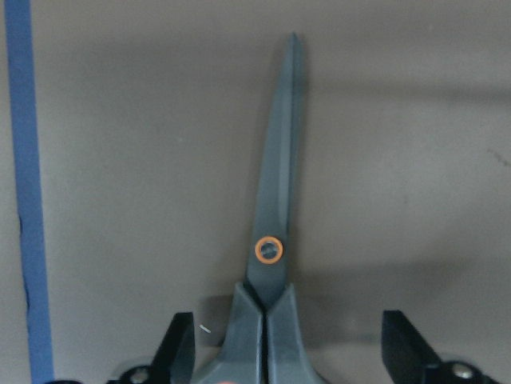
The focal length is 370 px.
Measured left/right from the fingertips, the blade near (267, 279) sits 0.01 meters to the left.
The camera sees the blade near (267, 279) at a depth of 0.15 meters.
